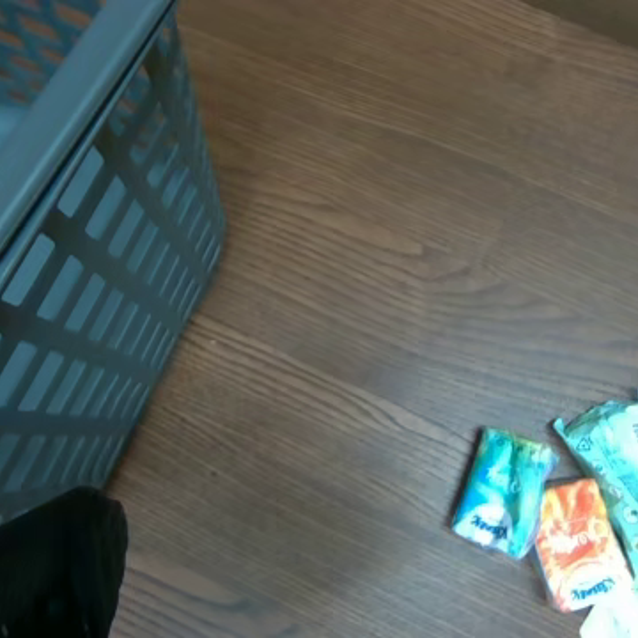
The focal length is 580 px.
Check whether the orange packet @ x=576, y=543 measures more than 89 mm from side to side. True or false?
False
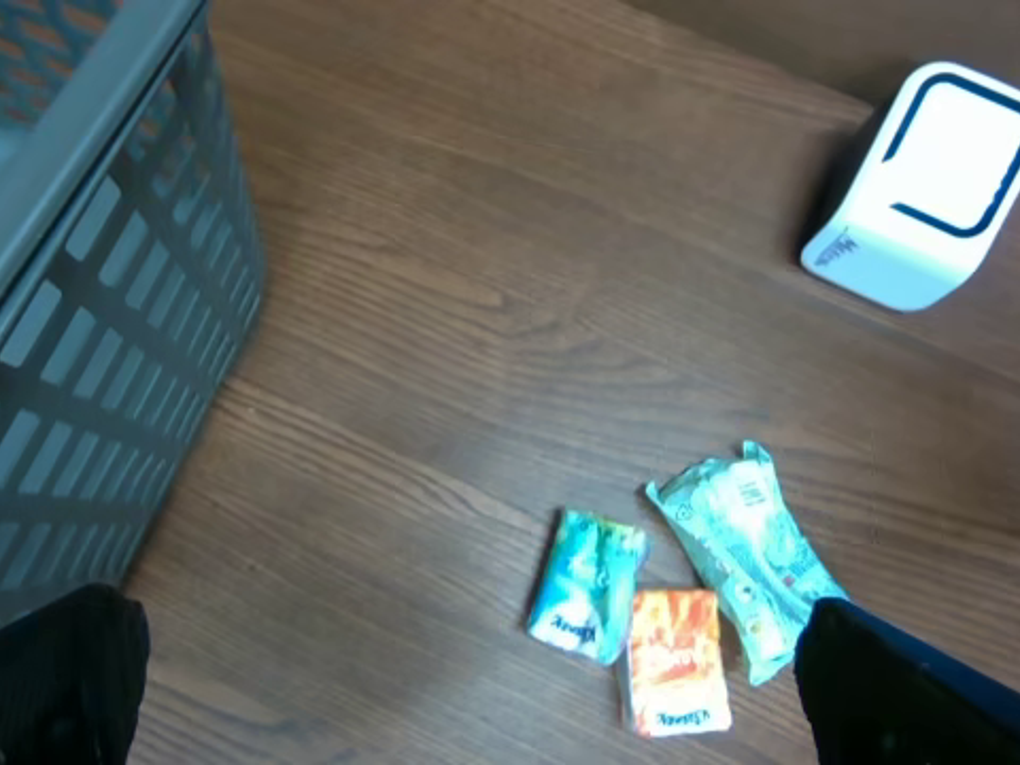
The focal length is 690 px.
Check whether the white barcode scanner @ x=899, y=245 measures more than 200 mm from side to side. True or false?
False
